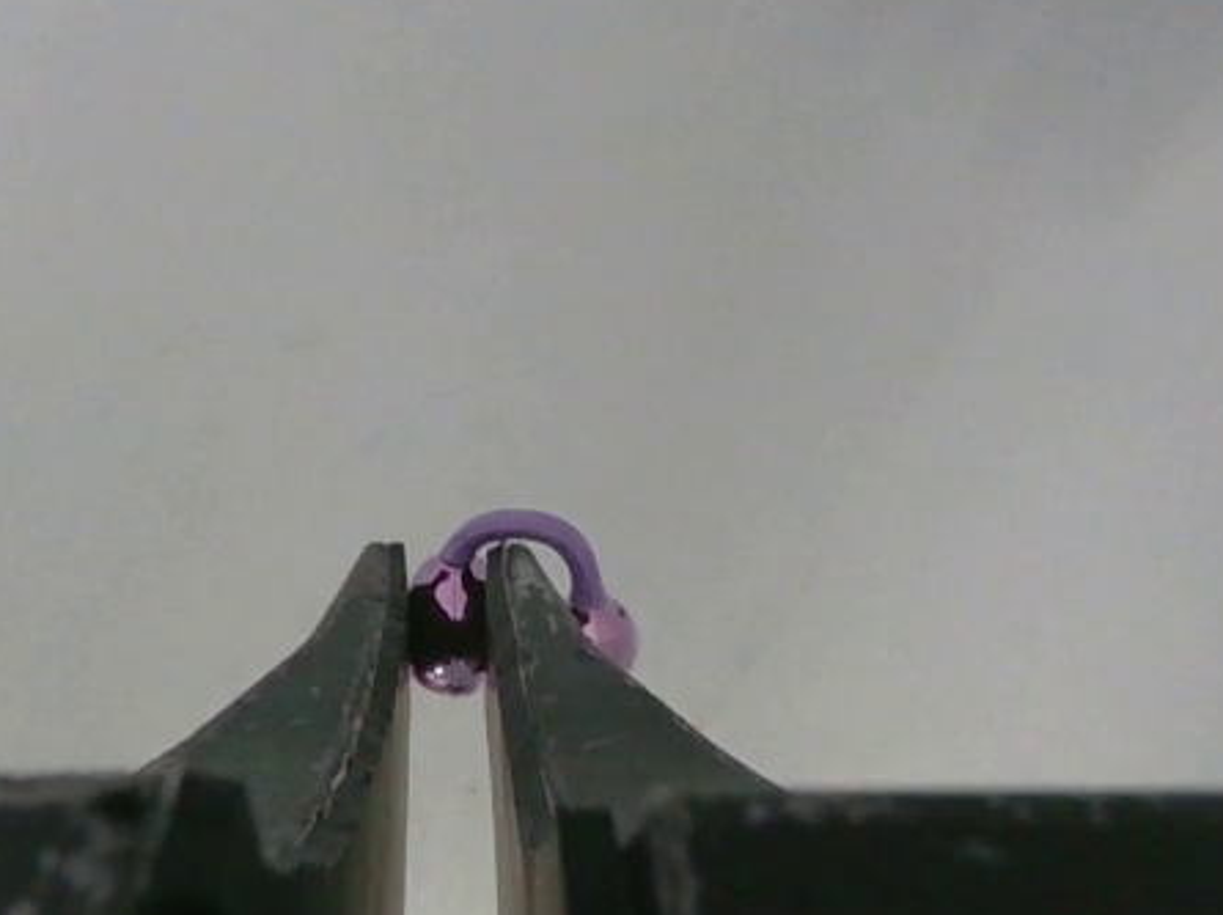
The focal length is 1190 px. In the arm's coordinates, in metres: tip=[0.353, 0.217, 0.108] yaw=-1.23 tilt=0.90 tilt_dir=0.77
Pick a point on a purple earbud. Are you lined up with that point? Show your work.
Purple earbud: at (443, 641)
Going straight down, the gripper lands at: (680, 476)
Gap right in the image ~ 0.010 m, ignoring height (the point only appears left of the landing spot because of the viewpoint)
Gap up in the image ~ -0.004 m
Image right, in the arm's axes = (cos(yaw), sin(yaw)) = (cos(-1.23), sin(-1.23)) = (0.334, -0.942)
Image up, in the arm's axes = (-sin(yaw), cos(yaw)) = (0.942, 0.334)
Move = gap right * image right + gap up * image up = 0.010 * (0.334, -0.942) + (-0.004) * (0.942, 0.334) = (0.000, -0.011) m
Goal = tip + move = (0.353, 0.217) + (0.000, -0.011) = (0.353, 0.206) m
Distance to move = sqrt(0.000**2 + (-0.011)**2) = 0.011 m
Lined up (within 0.02 m)? 0.011 < 0.02, so yes
